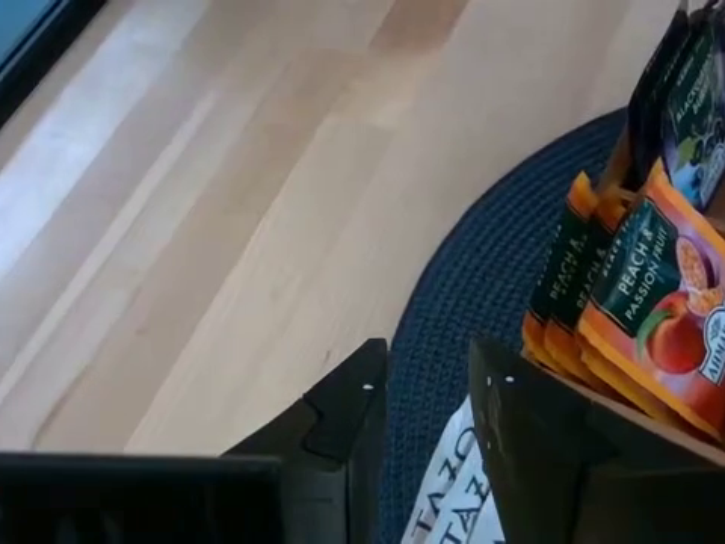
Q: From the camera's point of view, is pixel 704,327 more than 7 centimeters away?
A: Yes
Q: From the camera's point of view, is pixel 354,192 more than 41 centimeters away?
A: No
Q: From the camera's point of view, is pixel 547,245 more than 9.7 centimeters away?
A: Yes
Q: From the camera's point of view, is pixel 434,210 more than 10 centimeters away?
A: Yes
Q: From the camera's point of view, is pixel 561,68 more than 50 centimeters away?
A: No
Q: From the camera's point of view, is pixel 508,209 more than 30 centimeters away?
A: No
